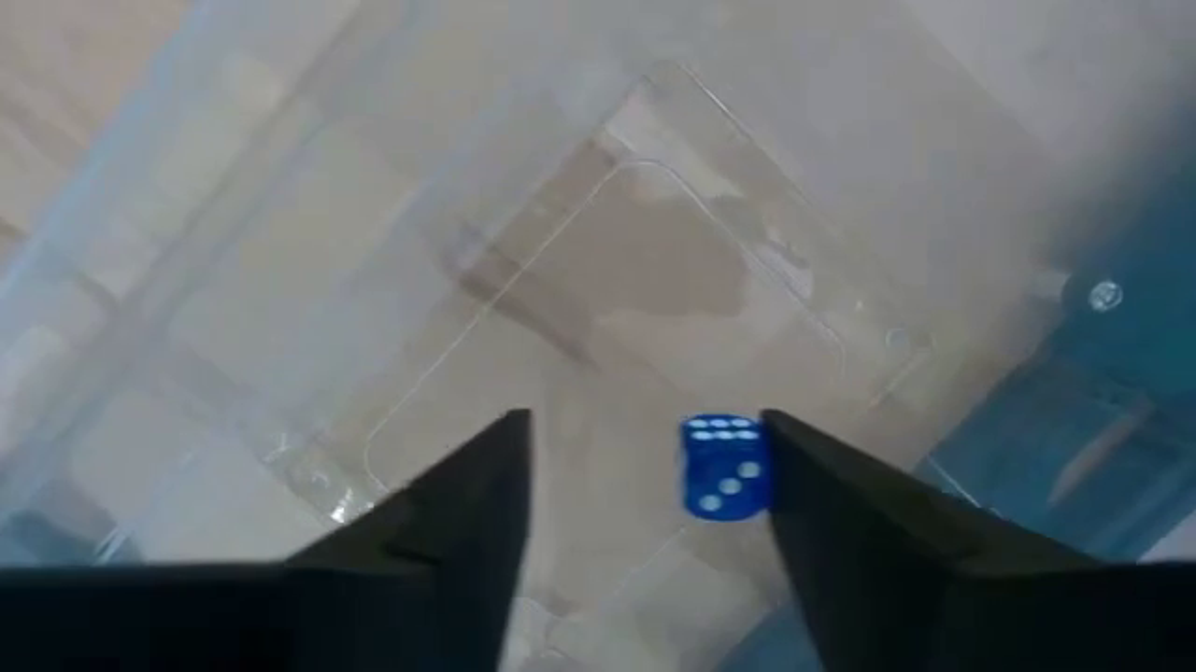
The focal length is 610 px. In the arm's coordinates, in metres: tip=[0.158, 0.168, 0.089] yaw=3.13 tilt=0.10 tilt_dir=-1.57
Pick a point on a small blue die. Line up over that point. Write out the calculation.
Small blue die: at (729, 491)
Spot straight below the gripper: (627, 310)
Error right in the picture ≈ 0.011 m
Error up in the picture ≈ -0.003 m
Picture right, in the arm's axes = (cos(yaw), sin(yaw)) = (cos(3.13), sin(3.13)) = (-1.000, 0.012)
Picture up, in the arm's axes = (-sin(yaw), cos(yaw)) = (-0.012, -1.000)
Move = error right · picture right + error up · picture up = 0.011 · (-1.000, 0.012) + (-0.003) · (-0.012, -1.000) = (-0.011, 0.003) m
New position = tip + move = (0.158, 0.168) + (-0.011, 0.003) = (0.147, 0.171) m
Length of the move = √((-0.011)² + 0.003²) = 0.011 m
Lined up before moving (within 0.02 m)? 0.011 < 0.02, so yes
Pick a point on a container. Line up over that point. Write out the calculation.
Container: at (621, 215)
Spot straight below the gripper: (627, 310)
Error right in the picture ≈ -0.002 m
Error up in the picture ≈ 0.033 m
Picture right, in the arm's axes = (cos(yaw), sin(yaw)) = (cos(3.13), sin(3.13)) = (-1.000, 0.012)
Picture up, in the arm's axes = (-sin(yaw), cos(yaw)) = (-0.012, -1.000)
Move = error right · picture right + error up · picture up = -0.002 · (-1.000, 0.012) + 0.033 · (-0.012, -1.000) = (0.002, -0.033) m
New position = tip + move = (0.158, 0.168) + (0.002, -0.033) = (0.160, 0.135) m
Length of the move = √(0.002² + (-0.033)²) = 0.033 m
Lined up before moving (within 0.02 m)? 0.033 ≥ 0.02, so no
